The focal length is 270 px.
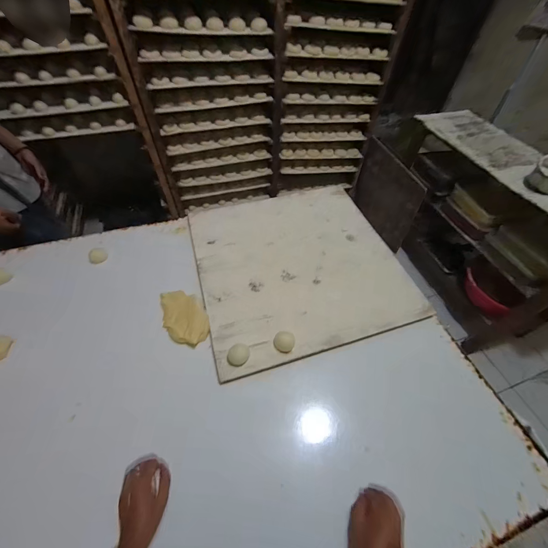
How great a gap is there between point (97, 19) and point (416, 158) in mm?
1614

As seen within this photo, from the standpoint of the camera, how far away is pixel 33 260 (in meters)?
0.790

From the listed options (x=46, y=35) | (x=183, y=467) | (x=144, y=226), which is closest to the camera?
(x=183, y=467)

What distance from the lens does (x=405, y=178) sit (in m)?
1.493

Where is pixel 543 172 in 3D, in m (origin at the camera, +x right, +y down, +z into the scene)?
(1.034, -0.389, 1.024)

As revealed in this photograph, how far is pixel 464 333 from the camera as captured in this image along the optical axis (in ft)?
5.022

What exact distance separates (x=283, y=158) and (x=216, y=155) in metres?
0.386

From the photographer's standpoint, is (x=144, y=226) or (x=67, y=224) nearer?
(x=144, y=226)

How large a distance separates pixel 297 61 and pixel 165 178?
2.935ft

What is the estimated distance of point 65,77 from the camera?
1.093 m

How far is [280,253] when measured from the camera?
0.813 m

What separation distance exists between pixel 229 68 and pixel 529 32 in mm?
2068

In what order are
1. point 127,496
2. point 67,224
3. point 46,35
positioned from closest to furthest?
1. point 127,496
2. point 46,35
3. point 67,224

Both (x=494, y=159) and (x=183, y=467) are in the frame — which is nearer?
(x=183, y=467)

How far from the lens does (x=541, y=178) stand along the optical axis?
1025mm

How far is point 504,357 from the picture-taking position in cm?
146.7

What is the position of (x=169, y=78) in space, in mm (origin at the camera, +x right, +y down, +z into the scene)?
(-465, -869, 1188)

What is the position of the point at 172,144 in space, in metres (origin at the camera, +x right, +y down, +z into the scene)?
(-0.526, -0.675, 1.389)

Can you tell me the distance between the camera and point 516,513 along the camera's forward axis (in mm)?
475

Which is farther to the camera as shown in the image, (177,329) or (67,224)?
(67,224)

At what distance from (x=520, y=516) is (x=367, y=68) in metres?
1.723

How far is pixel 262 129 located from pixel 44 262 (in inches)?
46.53

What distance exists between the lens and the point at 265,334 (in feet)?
2.157
